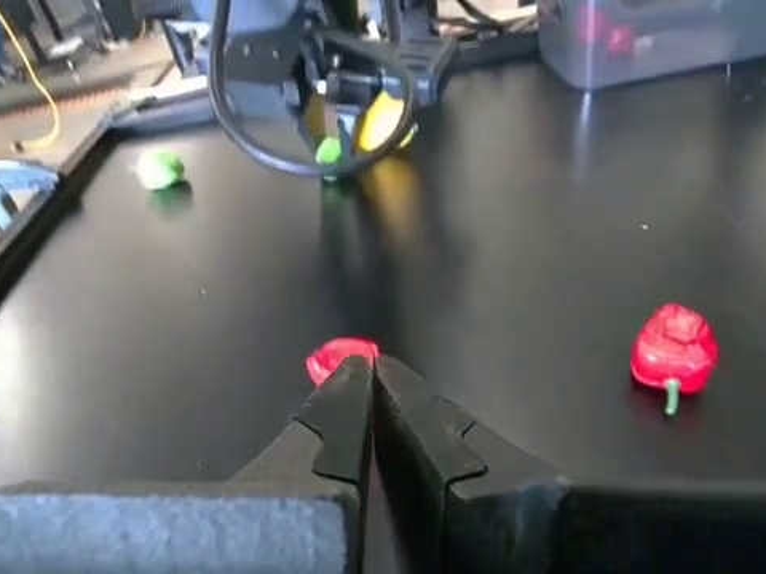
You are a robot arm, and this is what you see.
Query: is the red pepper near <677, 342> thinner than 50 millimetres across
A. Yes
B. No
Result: A
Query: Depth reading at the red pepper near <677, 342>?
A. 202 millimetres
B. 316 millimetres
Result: A
